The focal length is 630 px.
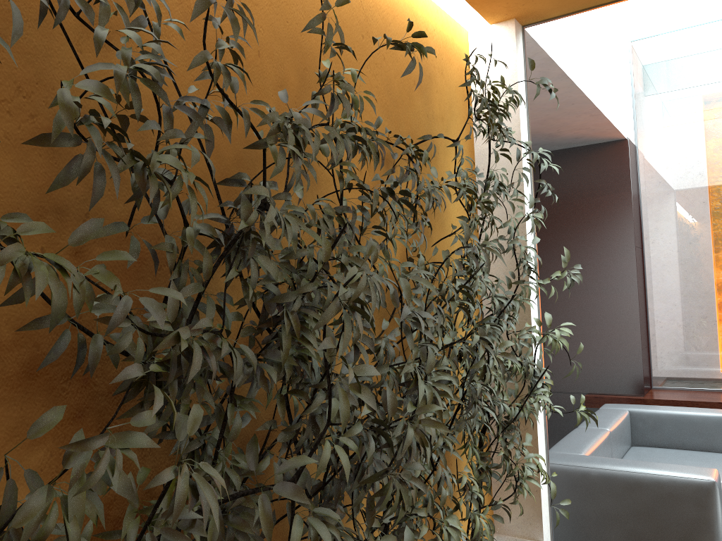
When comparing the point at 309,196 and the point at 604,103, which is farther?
the point at 604,103

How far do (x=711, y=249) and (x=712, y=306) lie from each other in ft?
1.76

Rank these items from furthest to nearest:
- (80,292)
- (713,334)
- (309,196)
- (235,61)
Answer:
(713,334), (309,196), (235,61), (80,292)

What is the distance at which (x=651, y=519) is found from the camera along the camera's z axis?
3190 mm

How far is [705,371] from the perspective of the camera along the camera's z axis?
5.90m

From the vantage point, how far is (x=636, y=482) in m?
3.24

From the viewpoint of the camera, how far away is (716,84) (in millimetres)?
5880

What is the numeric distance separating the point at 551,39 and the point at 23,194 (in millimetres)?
3338

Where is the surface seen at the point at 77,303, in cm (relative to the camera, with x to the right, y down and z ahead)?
(-46, 5, 102)

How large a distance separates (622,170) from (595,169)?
24 centimetres

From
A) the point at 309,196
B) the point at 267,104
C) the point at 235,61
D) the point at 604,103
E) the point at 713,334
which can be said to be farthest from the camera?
the point at 713,334

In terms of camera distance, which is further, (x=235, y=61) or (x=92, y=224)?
(x=235, y=61)

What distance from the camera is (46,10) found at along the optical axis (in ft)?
3.72

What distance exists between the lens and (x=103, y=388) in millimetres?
1349

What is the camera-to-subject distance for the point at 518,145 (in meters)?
2.89

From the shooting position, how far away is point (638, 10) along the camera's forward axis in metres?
5.39

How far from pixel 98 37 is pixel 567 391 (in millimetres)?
5769

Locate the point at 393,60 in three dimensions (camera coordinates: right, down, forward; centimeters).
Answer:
(13, -86, 256)

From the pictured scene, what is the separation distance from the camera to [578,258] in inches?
239

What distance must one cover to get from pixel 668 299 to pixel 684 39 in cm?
251

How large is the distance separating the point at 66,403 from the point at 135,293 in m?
0.28

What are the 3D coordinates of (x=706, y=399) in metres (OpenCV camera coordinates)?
(3.02, 1.13, 5.46)

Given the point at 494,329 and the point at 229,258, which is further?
the point at 494,329
